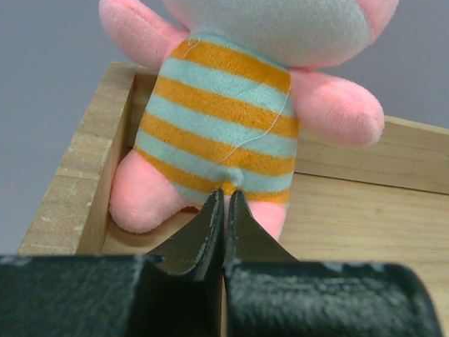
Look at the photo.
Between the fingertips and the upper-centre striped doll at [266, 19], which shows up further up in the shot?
The upper-centre striped doll at [266, 19]
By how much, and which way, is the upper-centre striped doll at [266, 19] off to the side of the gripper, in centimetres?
Right 1.4 centimetres
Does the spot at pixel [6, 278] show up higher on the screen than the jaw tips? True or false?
False
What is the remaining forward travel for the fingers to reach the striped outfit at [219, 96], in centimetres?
2.8 centimetres
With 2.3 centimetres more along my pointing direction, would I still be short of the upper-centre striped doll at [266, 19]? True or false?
True
